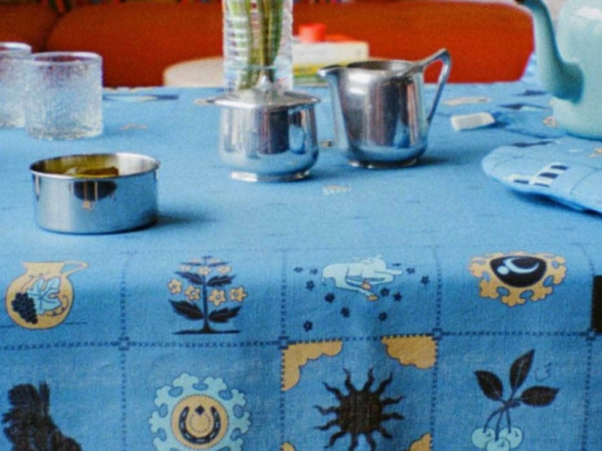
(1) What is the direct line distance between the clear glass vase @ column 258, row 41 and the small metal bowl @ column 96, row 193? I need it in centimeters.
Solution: 55 cm
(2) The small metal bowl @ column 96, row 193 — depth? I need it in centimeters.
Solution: 151 cm
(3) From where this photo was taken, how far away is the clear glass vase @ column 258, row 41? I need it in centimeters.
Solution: 202 cm
